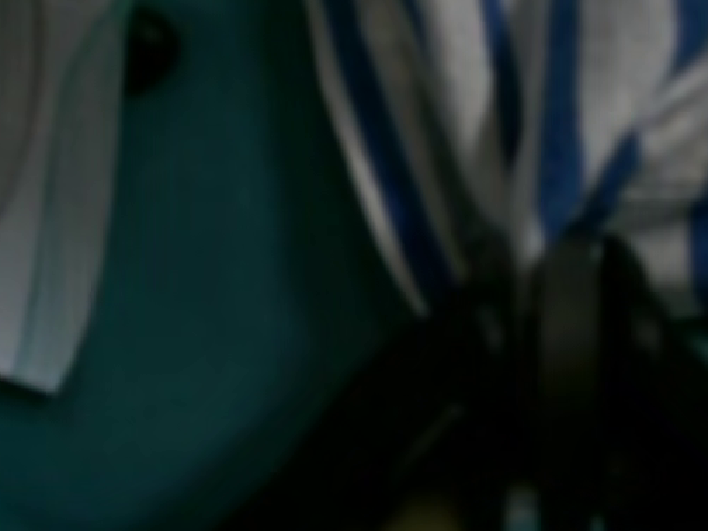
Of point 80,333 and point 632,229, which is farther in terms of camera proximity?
point 80,333

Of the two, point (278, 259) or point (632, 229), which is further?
point (278, 259)

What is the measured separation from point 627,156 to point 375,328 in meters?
0.052

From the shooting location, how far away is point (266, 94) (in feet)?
0.460

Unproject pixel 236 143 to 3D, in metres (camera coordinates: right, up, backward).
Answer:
(-0.018, 0.020, -0.143)

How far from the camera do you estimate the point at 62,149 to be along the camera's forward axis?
0.505 ft

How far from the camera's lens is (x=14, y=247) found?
0.158 meters

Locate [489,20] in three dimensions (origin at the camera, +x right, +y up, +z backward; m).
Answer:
(0.020, 0.034, -0.111)

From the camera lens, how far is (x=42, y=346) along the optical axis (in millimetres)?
156

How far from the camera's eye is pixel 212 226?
14.5 cm

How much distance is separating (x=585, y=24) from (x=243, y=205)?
0.217 feet

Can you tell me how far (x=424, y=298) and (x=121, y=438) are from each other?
6.7cm

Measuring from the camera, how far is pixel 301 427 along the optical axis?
0.453 feet

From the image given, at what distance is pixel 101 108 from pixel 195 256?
0.030 metres

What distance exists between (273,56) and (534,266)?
0.064 metres

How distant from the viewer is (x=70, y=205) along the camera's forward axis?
154 mm

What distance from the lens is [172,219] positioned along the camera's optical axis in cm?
14.8

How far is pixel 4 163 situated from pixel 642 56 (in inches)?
4.47

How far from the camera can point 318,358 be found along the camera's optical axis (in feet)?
0.449

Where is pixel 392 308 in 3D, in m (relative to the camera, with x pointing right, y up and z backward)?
(0.007, -0.007, -0.132)

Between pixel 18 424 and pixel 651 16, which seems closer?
pixel 651 16
